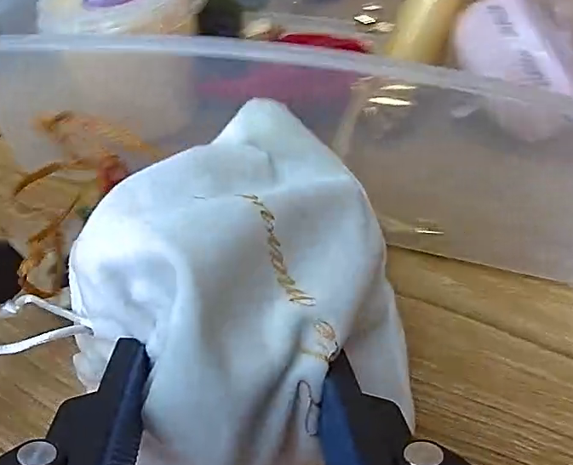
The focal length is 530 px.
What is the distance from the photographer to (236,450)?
95mm

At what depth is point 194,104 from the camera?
0.15 meters

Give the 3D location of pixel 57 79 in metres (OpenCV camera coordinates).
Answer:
(-0.075, -0.051, 0.158)

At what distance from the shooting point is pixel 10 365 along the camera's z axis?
0.505 feet

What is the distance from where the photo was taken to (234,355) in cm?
9.4

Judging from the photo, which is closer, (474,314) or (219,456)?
(219,456)

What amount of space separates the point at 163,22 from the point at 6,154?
0.11 metres

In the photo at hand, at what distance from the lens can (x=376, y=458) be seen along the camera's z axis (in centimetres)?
7.8

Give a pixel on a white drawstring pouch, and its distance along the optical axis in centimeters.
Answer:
[242, 291], 9.6 centimeters

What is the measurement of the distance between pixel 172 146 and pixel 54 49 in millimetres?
51

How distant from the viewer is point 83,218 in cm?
18.8

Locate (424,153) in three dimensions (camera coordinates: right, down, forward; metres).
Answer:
(0.038, -0.021, 0.140)

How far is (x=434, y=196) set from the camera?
15.4 centimetres

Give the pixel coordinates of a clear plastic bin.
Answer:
(531,189)

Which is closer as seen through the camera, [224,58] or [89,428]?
[89,428]

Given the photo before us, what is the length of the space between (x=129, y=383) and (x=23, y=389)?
3.23 inches

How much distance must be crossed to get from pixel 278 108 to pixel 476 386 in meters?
0.10

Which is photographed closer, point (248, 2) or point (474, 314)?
point (474, 314)

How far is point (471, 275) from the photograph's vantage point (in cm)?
17.2
